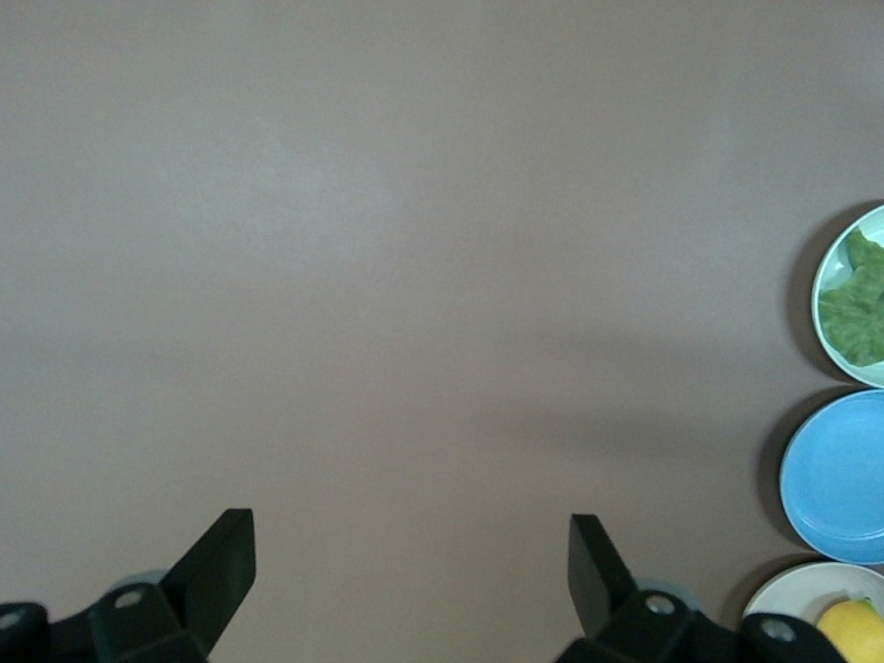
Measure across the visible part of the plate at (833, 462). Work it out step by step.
Real size ≈ 17.3 cm
Edges: (832, 402), (832, 558)
Size in the image = 558 - 402 = 156 px
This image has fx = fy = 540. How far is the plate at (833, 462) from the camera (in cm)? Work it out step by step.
Distance from the camera = focal length * real size / size in the image = 540 * 17.3 / 156 = 59.9 cm
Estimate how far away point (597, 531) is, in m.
0.137
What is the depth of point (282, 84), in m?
0.554
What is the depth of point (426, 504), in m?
0.611
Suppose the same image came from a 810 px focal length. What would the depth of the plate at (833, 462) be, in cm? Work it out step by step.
Distance from the camera = focal length * real size / size in the image = 810 * 17.3 / 156 = 89.8 cm
